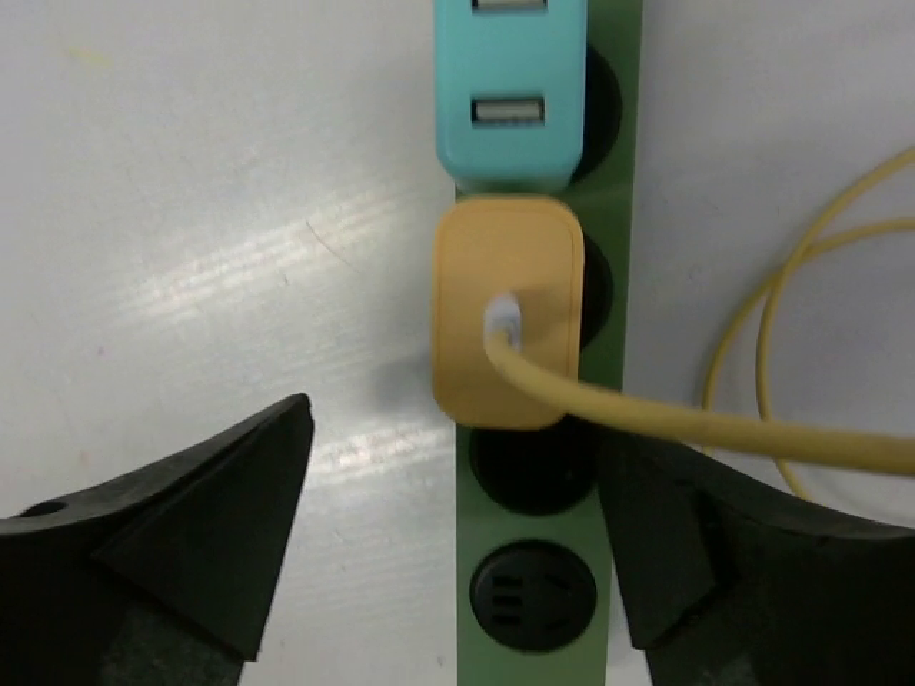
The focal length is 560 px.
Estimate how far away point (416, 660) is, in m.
0.205
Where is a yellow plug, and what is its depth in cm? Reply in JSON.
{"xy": [516, 246], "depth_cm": 10.3}
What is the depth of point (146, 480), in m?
0.089
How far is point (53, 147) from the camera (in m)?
0.180
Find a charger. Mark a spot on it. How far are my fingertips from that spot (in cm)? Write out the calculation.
Where the fingertips would meet: at (448, 410), depth ≈ 14.9 cm
Charger: at (509, 56), depth ≈ 9.4 cm
Forward = object depth − fingertip depth = 9.4 − 14.9 = -5.5 cm
Right of the fingertips ≈ 1.2 cm
Down from the fingertips ≈ -6.6 cm
Total distance = √(forward² + right² + down²) = √((-5.5)² + 1.2² + (-6.6)²) = 8.7 cm
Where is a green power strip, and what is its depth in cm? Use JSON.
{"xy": [598, 199], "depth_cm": 13.8}
